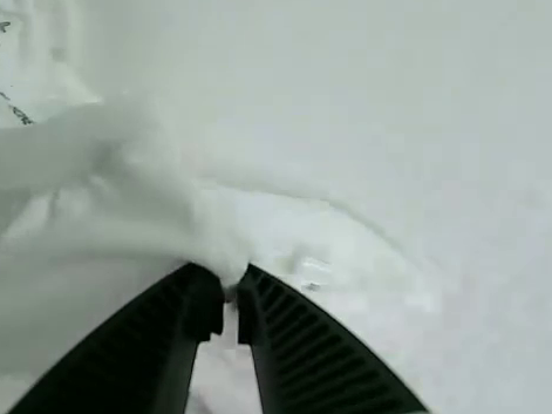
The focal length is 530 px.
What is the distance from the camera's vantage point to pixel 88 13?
0.794 feet

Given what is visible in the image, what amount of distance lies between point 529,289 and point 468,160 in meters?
0.06

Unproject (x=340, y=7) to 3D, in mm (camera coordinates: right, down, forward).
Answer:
(28, -86, 230)

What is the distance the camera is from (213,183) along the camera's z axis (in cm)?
24.0

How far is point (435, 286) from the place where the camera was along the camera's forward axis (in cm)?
23.8

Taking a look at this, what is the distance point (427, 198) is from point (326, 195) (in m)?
0.04

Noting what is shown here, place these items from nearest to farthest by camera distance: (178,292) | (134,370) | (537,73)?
(134,370)
(178,292)
(537,73)

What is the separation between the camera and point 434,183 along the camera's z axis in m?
0.23

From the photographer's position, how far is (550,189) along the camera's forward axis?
9.01 inches

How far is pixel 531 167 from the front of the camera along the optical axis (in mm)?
229

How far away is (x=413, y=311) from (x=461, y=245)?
36 mm

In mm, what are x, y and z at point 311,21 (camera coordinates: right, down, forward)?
(15, -81, 232)

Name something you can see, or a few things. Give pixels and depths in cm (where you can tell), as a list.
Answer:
- white shirt (20,176)
- counter (442,94): 22.9 cm

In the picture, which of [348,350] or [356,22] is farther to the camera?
[356,22]

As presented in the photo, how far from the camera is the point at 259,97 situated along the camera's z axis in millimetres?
237

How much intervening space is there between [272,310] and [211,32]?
0.16 meters

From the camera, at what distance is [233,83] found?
0.24 meters
